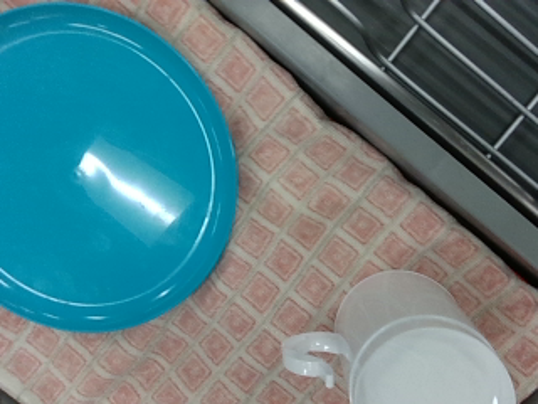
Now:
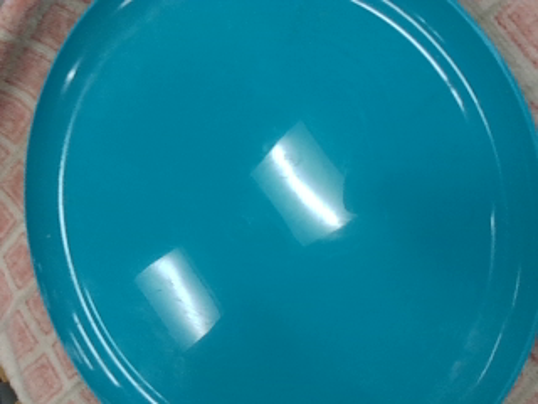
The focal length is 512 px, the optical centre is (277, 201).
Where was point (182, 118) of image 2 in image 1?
[26, 119]
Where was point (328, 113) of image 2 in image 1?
[116, 101]
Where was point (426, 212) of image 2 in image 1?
[177, 142]
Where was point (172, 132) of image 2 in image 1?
[21, 128]
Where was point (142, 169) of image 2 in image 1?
[4, 155]
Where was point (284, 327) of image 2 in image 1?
[119, 225]
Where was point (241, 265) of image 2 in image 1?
[84, 197]
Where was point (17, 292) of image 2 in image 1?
out of view
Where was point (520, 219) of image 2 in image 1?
[217, 134]
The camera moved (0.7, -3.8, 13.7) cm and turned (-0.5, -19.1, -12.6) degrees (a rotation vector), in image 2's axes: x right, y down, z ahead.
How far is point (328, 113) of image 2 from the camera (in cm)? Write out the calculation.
In image 1: (116, 101)
Lens distortion: small
With the camera's turn undone = (116, 101) rotated by (0.5, 19.1, 12.6) degrees = (315, 87)
Shift in y = 87 − 113 = -26 px
Pixels from centre = 87 − 201 = -114 px
Depth = (focal length × move down − pixels from centre × move ahead) / shift = (512 × (-3.8) − (-114) × 13.7) / (-26) = (-1945.6 − (-1561.8)) / (-26) = -383.8 / (-26) = 14.8 cm
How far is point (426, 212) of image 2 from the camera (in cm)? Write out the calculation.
In image 1: (177, 142)
Lens distortion: small
With the camera's turn undone = (177, 142) rotated by (0.5, 19.1, 12.6) degrees = (364, 136)
Shift in y = 136 − 212 = -76 px
Pixels from centre = 136 − 201 = -65 px
Depth = (focal length × move down − pixels from centre × move ahead) / shift = (512 × (-3.8) − (-65) × 13.7) / (-76) = (-1945.6 − (-890.5)) / (-76) = -1055.1 / (-76) = 13.9 cm
